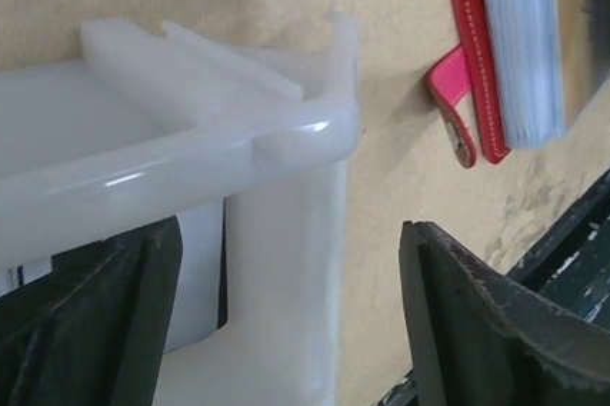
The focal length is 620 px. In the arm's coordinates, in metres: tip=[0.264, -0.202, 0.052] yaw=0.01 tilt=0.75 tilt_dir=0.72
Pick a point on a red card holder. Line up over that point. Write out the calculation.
Red card holder: at (477, 82)
Where the gripper would land: (257, 204)
Offset right in the image: about 0.115 m
Offset up in the image: about 0.006 m
Image right, in the arm's axes = (cos(yaw), sin(yaw)) = (cos(0.01), sin(0.01)) = (1.000, 0.010)
Image up, in the arm's axes = (-sin(yaw), cos(yaw)) = (-0.010, 1.000)
Move = offset right * image right + offset up * image up = 0.115 * (1.000, 0.010) + 0.006 * (-0.010, 1.000) = (0.115, 0.007) m
Target = tip + move = (0.264, -0.202) + (0.115, 0.007) = (0.379, -0.195) m
Length of the move = sqrt(0.115^2 + 0.007^2) = 0.115 m
Already lined up (within 0.02 m)? 0.115 >= 0.02, so no
